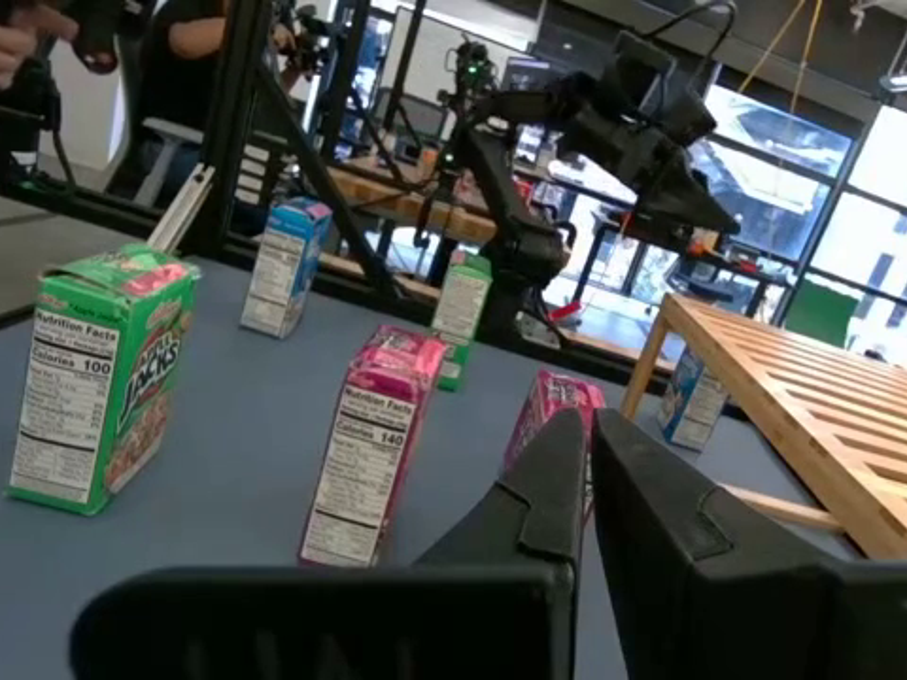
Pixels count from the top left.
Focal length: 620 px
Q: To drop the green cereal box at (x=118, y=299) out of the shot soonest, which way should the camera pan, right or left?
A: Right.
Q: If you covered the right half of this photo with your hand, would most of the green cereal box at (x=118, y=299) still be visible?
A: Yes.
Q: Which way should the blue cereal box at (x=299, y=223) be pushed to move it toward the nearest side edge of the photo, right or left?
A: Left.
